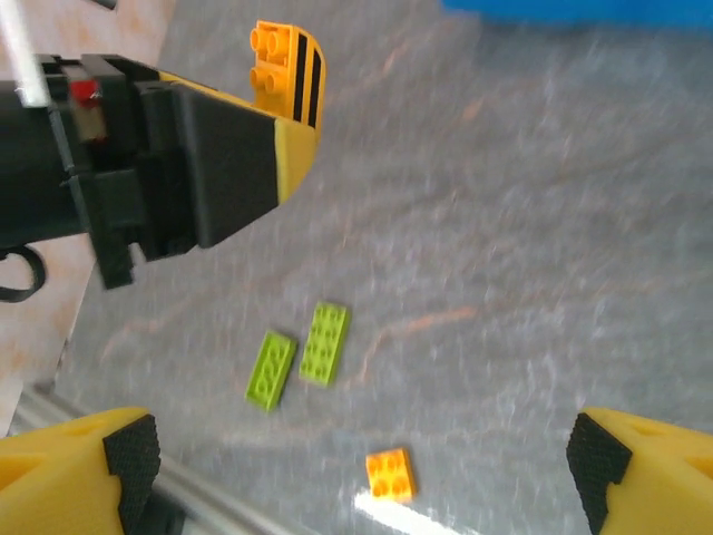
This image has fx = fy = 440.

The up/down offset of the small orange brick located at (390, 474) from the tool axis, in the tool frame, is 199 mm down.
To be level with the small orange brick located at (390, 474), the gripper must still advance 145 mm.
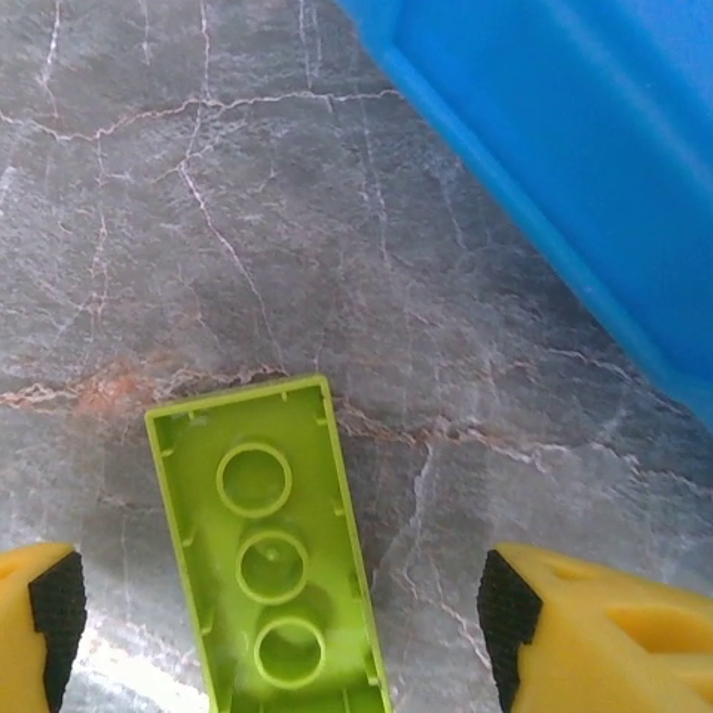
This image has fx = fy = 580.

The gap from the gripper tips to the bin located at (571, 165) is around 71 mm.
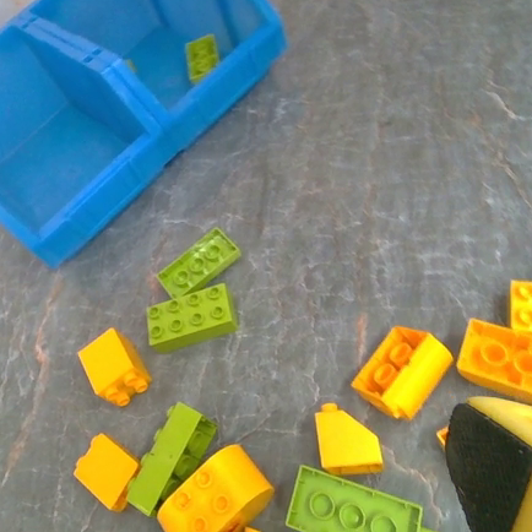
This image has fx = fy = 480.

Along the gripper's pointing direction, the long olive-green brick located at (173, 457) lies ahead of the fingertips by 132 mm.
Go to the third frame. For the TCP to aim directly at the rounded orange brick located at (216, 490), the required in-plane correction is 1 mm right and 166 mm down.
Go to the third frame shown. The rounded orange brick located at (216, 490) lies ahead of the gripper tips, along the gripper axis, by 108 mm.
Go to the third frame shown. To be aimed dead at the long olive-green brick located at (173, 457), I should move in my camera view down.
